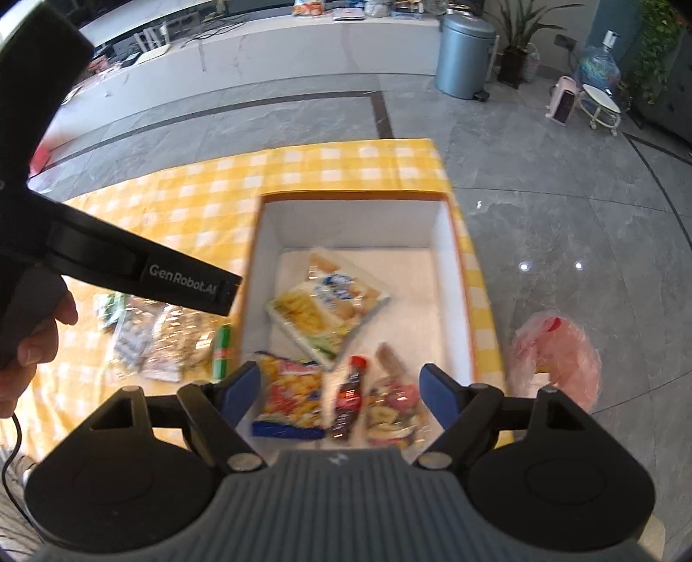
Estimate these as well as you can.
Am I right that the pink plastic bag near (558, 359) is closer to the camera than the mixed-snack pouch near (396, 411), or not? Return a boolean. False
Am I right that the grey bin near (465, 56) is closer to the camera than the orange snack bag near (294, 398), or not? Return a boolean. False
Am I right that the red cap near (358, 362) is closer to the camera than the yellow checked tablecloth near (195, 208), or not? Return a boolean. True
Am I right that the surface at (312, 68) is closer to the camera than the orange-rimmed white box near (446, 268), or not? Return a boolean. False
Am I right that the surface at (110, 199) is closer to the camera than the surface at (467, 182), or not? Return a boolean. True
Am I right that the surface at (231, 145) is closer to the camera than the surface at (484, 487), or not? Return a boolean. False
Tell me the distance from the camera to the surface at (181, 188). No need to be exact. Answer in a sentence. From the viewpoint of this photo, the surface at (181, 188) is 53 centimetres away.
